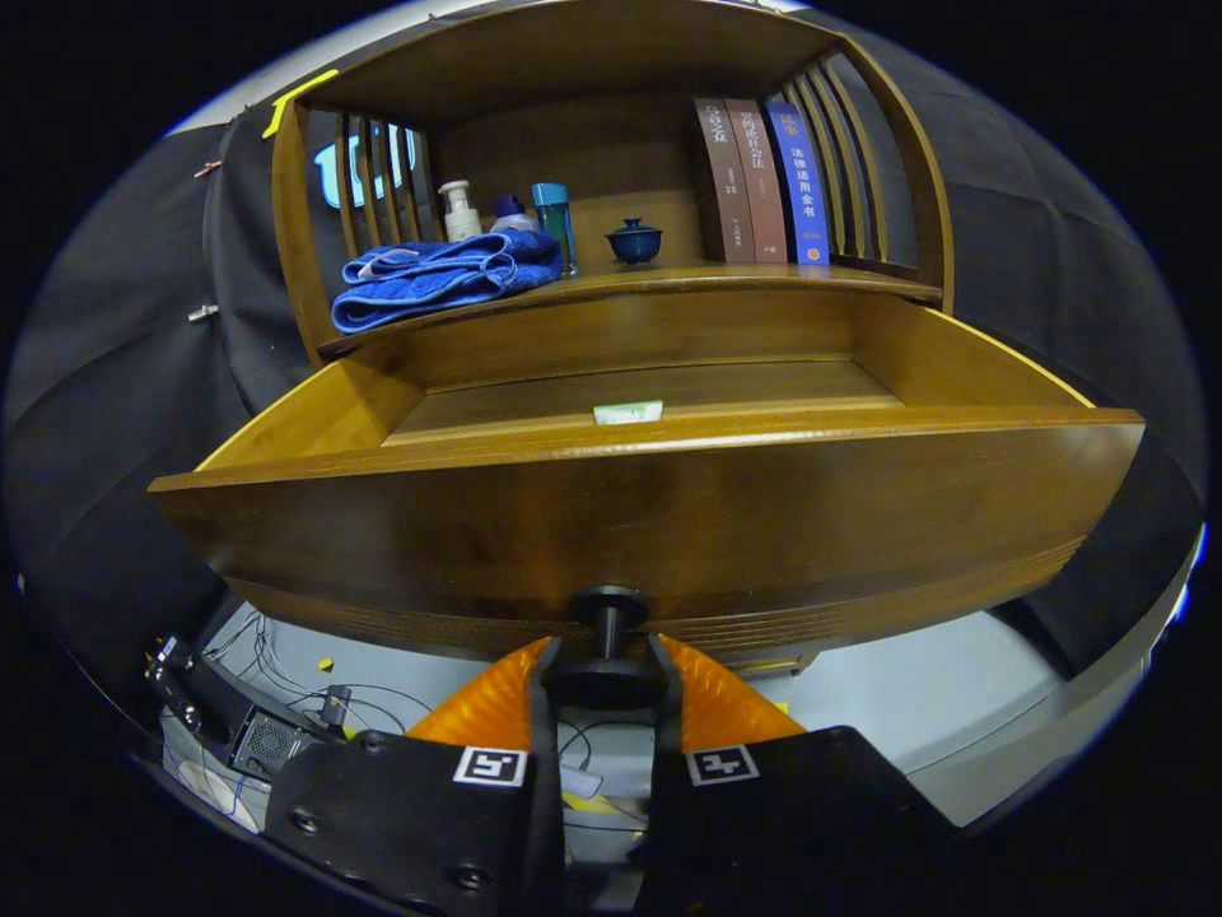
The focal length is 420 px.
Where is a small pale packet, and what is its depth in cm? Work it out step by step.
Position in the image: (628, 412)
Edges: (593, 416), (662, 410)
Apparent size = sqrt((662 - 593)**2 + (416 - 410)**2) = 69 px
Physical size ~ 5.2 cm
Distance = focal length * physical size / apparent size = 420 * 5.2 / 69 = 31.7 cm
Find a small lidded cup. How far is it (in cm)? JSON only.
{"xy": [635, 240], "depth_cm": 42.0}
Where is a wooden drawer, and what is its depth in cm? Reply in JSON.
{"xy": [651, 511], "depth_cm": 11.7}
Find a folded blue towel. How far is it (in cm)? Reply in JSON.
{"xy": [444, 278], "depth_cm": 26.5}
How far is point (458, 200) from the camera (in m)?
0.388
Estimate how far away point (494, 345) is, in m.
0.397
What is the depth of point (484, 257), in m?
0.275
